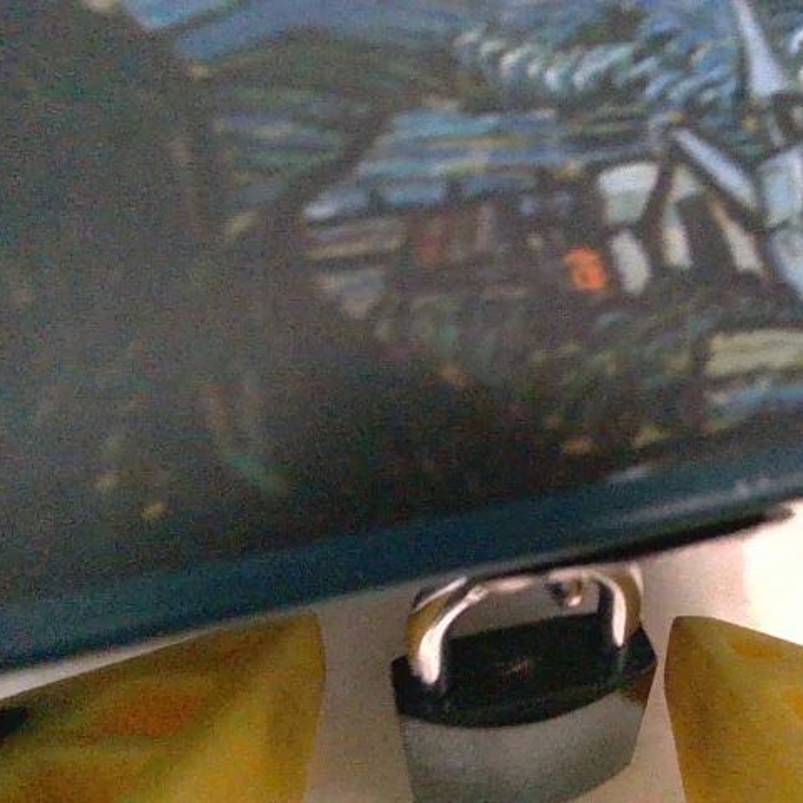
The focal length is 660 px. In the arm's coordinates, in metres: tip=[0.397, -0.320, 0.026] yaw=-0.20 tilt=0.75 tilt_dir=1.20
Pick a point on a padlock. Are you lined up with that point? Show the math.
Padlock: at (526, 678)
Where the gripper would land if lowered straight down: (496, 647)
Gap right in the picture ~ 0.002 m
Gap up in the picture ~ -0.003 m
Picture right, in the arm's axes = (cos(yaw), sin(yaw)) = (cos(-0.20), sin(-0.20)) = (0.980, -0.199)
Picture up, in the arm's axes = (-sin(yaw), cos(yaw)) = (0.199, 0.980)
Move = gap right * picture right + gap up * picture up = 0.002 * (0.980, -0.199) + (-0.003) * (0.199, 0.980) = (0.001, -0.003) m
Goal = tip + move = (0.397, -0.320) + (0.001, -0.003) = (0.398, -0.323) m
Length of the move = sqrt(0.001**2 + (-0.003)**2) = 0.003 m
Lined up (within 0.02 m)? 0.003 < 0.02, so yes
